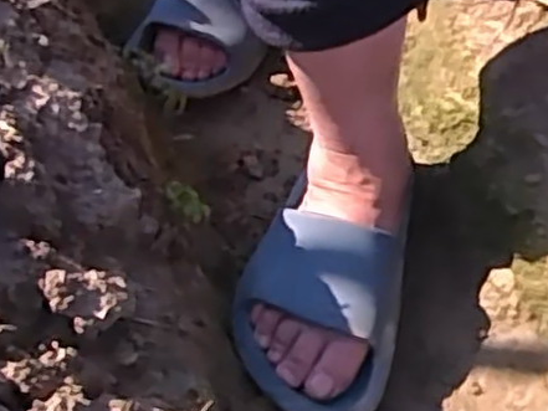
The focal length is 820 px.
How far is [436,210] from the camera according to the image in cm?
66.5

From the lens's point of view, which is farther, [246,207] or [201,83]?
[201,83]

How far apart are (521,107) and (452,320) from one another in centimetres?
16.2

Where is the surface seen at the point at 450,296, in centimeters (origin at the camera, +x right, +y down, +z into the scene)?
(13.2, 6.9, 63.2)

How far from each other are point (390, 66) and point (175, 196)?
170 mm

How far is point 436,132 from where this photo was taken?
0.68 meters

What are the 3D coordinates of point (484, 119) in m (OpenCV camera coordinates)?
(0.153, -0.062, 0.626)

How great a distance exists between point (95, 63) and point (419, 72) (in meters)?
0.26

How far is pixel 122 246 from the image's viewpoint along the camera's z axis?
18.57 inches

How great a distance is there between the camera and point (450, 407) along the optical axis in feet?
1.95

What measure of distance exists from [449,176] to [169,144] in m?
0.23

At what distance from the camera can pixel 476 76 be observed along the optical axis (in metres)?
0.62

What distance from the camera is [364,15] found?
0.48 meters

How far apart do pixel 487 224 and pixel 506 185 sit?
0.108 ft

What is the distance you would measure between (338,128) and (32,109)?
0.21 metres

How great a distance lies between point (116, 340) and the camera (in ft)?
1.32

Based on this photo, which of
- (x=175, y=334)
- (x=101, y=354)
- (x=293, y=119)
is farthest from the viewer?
(x=293, y=119)

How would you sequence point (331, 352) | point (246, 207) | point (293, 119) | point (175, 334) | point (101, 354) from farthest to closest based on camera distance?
point (293, 119), point (246, 207), point (331, 352), point (175, 334), point (101, 354)

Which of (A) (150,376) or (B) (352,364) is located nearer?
(A) (150,376)

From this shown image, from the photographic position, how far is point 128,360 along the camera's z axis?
1.320 feet

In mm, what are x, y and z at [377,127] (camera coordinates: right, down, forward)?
(70, -53, 575)

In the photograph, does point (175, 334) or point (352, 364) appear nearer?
point (175, 334)

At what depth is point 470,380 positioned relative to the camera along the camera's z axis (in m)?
0.60
